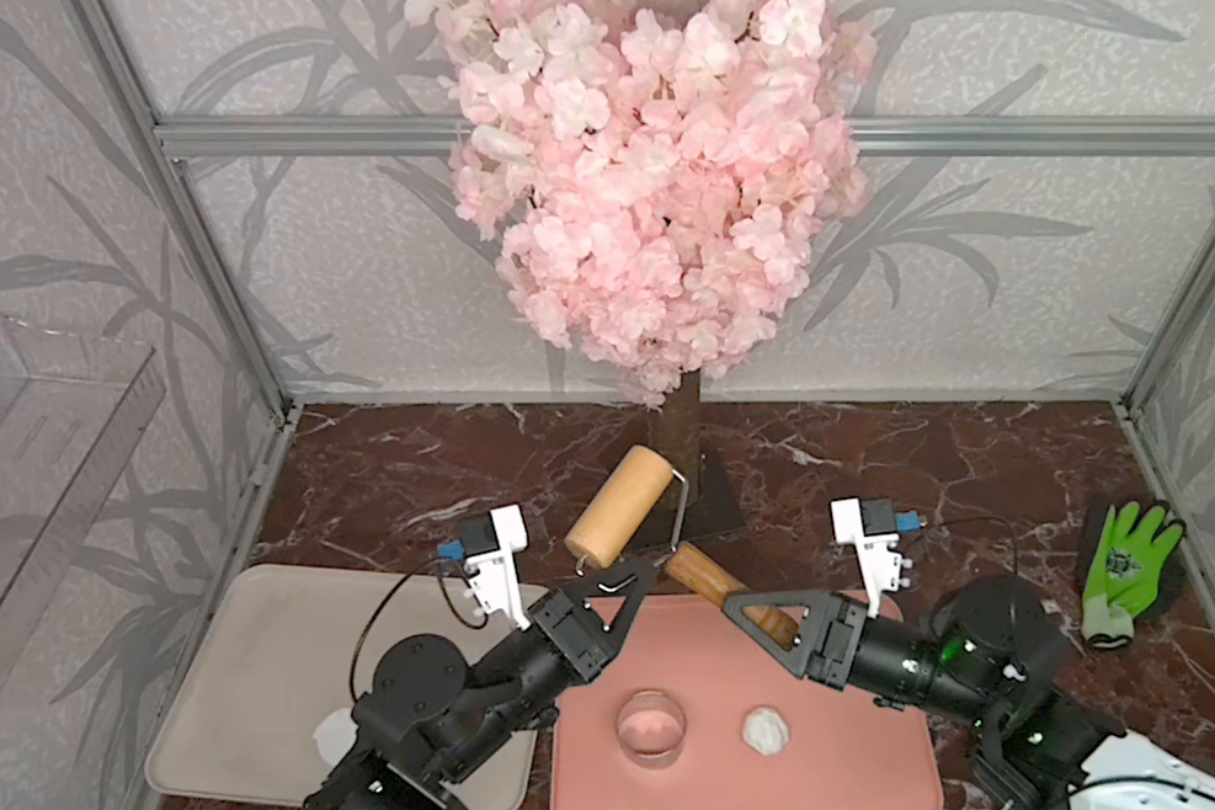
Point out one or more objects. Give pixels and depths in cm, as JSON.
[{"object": "white dough ball", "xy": [765, 731], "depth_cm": 89.9}, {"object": "round metal cutter ring", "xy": [650, 723], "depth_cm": 92.7}, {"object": "artificial cherry blossom tree", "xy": [655, 177], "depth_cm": 64.4}]
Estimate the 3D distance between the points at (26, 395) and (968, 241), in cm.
99.6
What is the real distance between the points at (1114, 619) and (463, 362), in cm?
85.9
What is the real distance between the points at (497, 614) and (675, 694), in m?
0.326
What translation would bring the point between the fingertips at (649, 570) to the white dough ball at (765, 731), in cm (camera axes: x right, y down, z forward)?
11.0, 18.2, 20.9
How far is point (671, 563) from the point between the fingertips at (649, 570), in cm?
1.8
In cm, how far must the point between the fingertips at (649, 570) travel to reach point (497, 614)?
11.8
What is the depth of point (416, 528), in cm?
110.1
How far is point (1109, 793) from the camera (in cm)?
55.5
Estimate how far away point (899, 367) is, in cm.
124.3
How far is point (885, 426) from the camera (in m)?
1.213
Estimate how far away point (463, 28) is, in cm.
64.5
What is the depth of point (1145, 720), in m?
0.944
